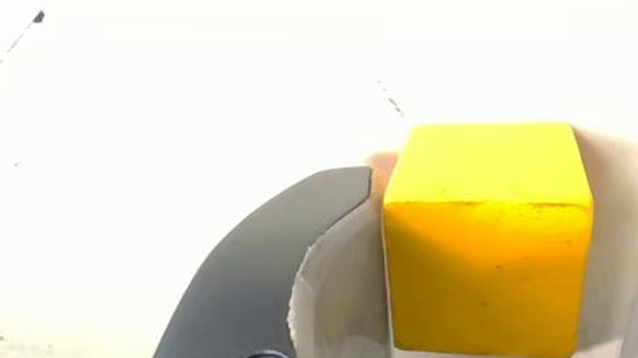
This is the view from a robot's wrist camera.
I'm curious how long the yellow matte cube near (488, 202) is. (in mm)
54 mm.
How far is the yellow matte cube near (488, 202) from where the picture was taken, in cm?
10.5 cm.
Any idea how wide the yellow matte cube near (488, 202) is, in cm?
3.8 cm.
